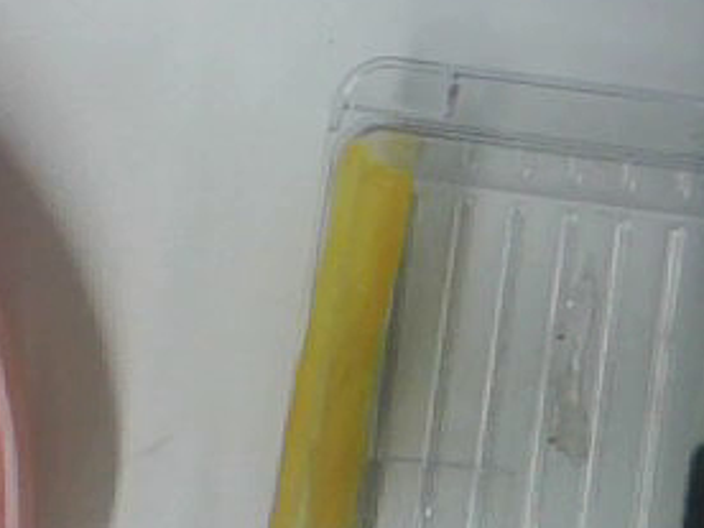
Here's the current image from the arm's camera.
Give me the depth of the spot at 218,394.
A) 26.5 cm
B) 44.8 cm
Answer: A)
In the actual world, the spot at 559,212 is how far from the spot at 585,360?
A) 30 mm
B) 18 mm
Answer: A)
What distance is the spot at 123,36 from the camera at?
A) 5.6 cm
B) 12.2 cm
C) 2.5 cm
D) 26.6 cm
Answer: D)
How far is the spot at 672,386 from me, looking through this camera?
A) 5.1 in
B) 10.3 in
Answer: B)
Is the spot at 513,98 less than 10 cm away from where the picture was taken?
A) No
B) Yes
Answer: A)
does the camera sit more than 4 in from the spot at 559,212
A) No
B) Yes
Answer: B)
